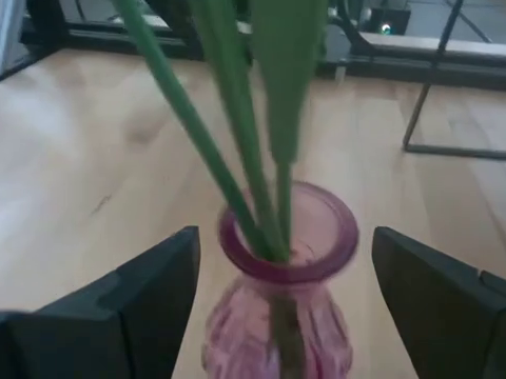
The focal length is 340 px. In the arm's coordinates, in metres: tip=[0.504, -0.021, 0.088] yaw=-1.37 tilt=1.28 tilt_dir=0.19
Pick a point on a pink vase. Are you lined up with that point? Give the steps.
Pink vase: pixel (307, 270)
Where the gripper would land if it went straight down: (290, 245)
Error right in the image ≈ 0.002 m
Error up in the image ≈ -0.018 m
Image right, in the arm's axes = (cos(yaw), sin(yaw)) = (cos(-1.37), sin(-1.37)) = (0.199, -0.980)
Image up, in the arm's axes = (-sin(yaw), cos(yaw)) = (0.980, 0.199)
Move = error right × image right + error up × image up = 0.002 × (0.199, -0.980) + (-0.018) × (0.980, 0.199) = (-0.017, -0.006) m
Goal = tip + move = (0.504, -0.021) + (-0.017, -0.006) = (0.487, -0.027) m
Length of the move = √((-0.017)² + (-0.006)²) = 0.018 m
Lined up (within 0.02 m)? 0.018 < 0.02, so yes
